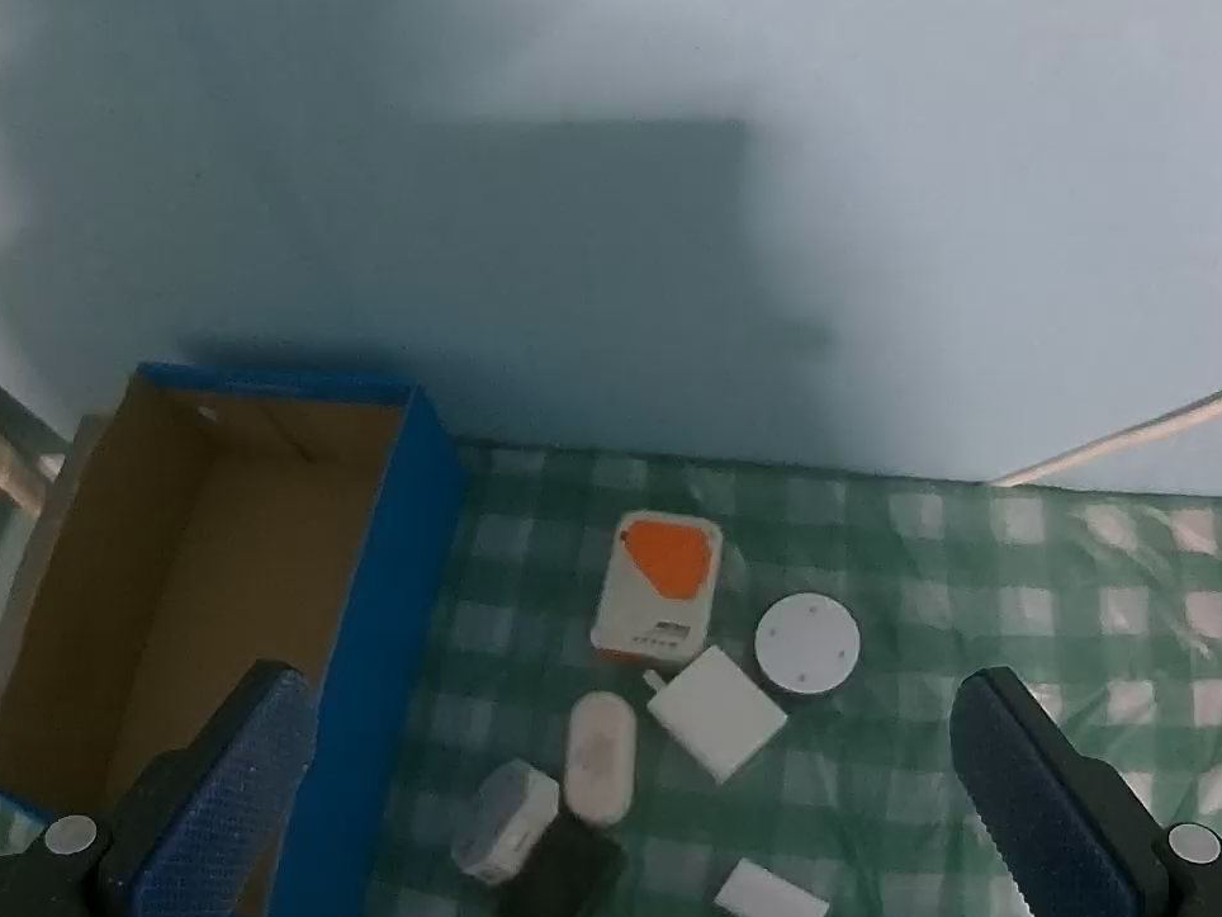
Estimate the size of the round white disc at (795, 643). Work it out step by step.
Real size ≈ 6.0 cm
Edge pixels: (754, 643), (860, 643)
Apparent size = 860 − 754 = 106 px
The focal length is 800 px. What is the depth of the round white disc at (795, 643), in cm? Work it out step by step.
Distance from the camera = focal length × real size ÷ apparent size = 800 × 6.0 ÷ 106 = 45.3 cm
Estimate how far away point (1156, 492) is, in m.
0.461
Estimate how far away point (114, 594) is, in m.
0.460
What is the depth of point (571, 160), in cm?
31.5
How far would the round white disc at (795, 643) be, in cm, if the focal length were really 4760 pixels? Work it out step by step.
Distance from the camera = focal length × real size ÷ apparent size = 4760 × 6.0 ÷ 106 = 269.4 cm
